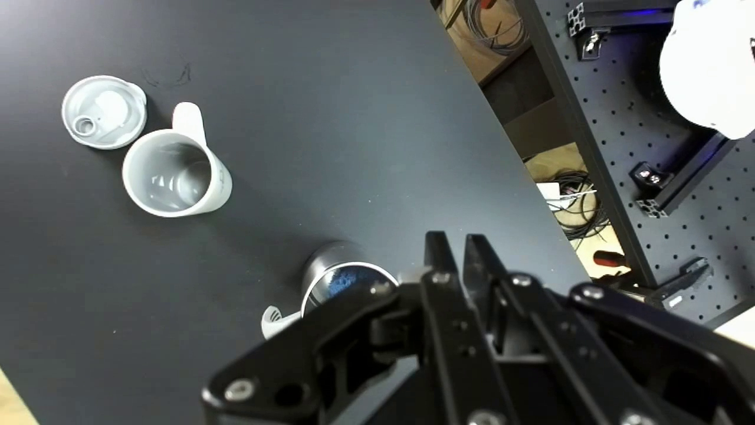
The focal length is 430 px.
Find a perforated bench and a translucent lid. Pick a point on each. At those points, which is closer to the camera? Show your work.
Perforated bench: pixel (696, 236), depth ~ 58.6 cm
Translucent lid: pixel (104, 111), depth ~ 51.6 cm
Comparison: 51.6 < 58.6
Closer to the camera: translucent lid
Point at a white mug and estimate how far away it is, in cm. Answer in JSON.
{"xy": [177, 171], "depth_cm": 52.0}
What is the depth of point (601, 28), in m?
0.53
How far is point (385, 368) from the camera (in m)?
0.12
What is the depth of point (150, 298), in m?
0.54
